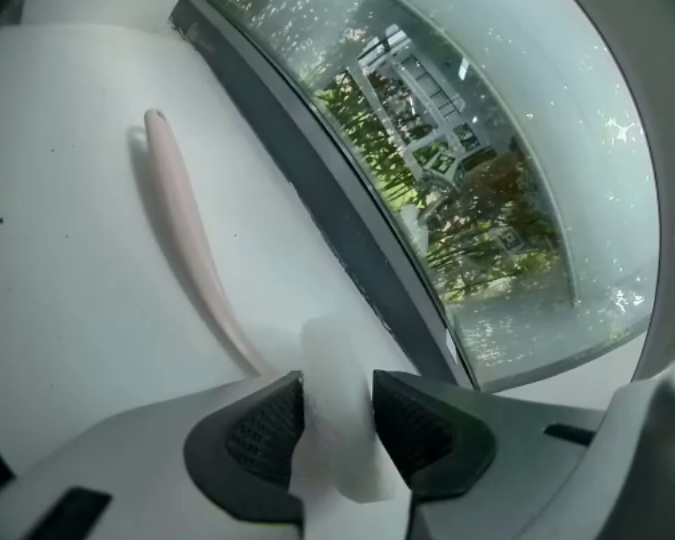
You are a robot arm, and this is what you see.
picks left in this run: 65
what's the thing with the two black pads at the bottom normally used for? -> It's used to grip and hold objects.
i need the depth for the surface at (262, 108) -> Approximately 6.8 inches
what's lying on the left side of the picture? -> a pale pink, curved, tapered rod
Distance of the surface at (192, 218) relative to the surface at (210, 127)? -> Approximately 4.8 inches
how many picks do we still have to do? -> There are 65 picks left in this run.
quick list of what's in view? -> gripper fingers, whitish piece between them, pinkish rod, white surface, glass with greenery visible
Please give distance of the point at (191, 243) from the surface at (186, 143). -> Approximately 4.1 inches
